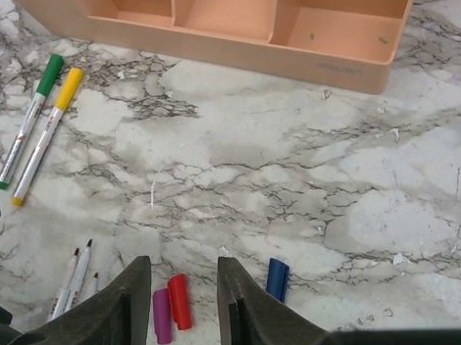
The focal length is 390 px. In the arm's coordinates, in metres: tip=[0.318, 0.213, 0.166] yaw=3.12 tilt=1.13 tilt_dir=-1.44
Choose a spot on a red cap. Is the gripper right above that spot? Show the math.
Red cap: at (177, 285)
Where the gripper would land: (253, 283)
Error right in the image ≈ -0.057 m
Error up in the image ≈ 0.000 m
Image right, in the arm's axes = (cos(yaw), sin(yaw)) = (cos(3.12), sin(3.12)) = (-1.000, 0.022)
Image up, in the arm's axes = (-sin(yaw), cos(yaw)) = (-0.022, -1.000)
Move = error right × image right + error up × image up = -0.057 × (-1.000, 0.022) + 0.000 × (-0.022, -1.000) = (0.057, -0.001) m
Goal = tip + move = (0.318, 0.213) + (0.057, -0.001) = (0.375, 0.212) m
Length of the move = √(0.057² + (-0.001)²) = 0.057 m
Lined up (within 0.02 m)? 0.057 ≥ 0.02, so no
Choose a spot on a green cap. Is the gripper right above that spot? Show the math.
Green cap: at (55, 63)
Where the gripper would land: (253, 283)
Error right in the image ≈ -0.179 m
Error up in the image ≈ 0.213 m
Image right, in the arm's axes = (cos(yaw), sin(yaw)) = (cos(3.12), sin(3.12)) = (-1.000, 0.022)
Image up, in the arm's axes = (-sin(yaw), cos(yaw)) = (-0.022, -1.000)
Move = error right × image right + error up × image up = -0.179 × (-1.000, 0.022) + 0.213 × (-0.022, -1.000) = (0.174, -0.217) m
Goal = tip + move = (0.318, 0.213) + (0.174, -0.217) = (0.492, -0.004) m
Length of the move = √(0.174² + (-0.217)²) = 0.278 m
Lined up (within 0.02 m)? 0.278 ≥ 0.02, so no
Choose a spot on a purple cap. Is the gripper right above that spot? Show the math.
Purple cap: at (159, 298)
Where the gripper would land: (253, 283)
Error right in the image ≈ -0.072 m
Error up in the image ≈ -0.010 m
Image right, in the arm's axes = (cos(yaw), sin(yaw)) = (cos(3.12), sin(3.12)) = (-1.000, 0.022)
Image up, in the arm's axes = (-sin(yaw), cos(yaw)) = (-0.022, -1.000)
Move = error right × image right + error up × image up = -0.072 × (-1.000, 0.022) + (-0.010) × (-0.022, -1.000) = (0.072, 0.008) m
Goal = tip + move = (0.318, 0.213) + (0.072, 0.008) = (0.390, 0.221) m
Length of the move = √(0.072² + 0.008²) = 0.072 m
Lined up (within 0.02 m)? 0.072 ≥ 0.02, so no
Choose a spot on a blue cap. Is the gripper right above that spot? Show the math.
Blue cap: at (277, 271)
Where the gripper would land: (253, 283)
Error right in the image ≈ 0.019 m
Error up in the image ≈ 0.007 m
Image right, in the arm's axes = (cos(yaw), sin(yaw)) = (cos(3.12), sin(3.12)) = (-1.000, 0.022)
Image up, in the arm's axes = (-sin(yaw), cos(yaw)) = (-0.022, -1.000)
Move = error right × image right + error up × image up = 0.019 × (-1.000, 0.022) + 0.007 × (-0.022, -1.000) = (-0.019, -0.007) m
Goal = tip + move = (0.318, 0.213) + (-0.019, -0.007) = (0.299, 0.206) m
Length of the move = √((-0.019)² + (-0.007)²) = 0.02025 m
Lined up (within 0.02 m)? 0.02025 ≥ 0.02, so no
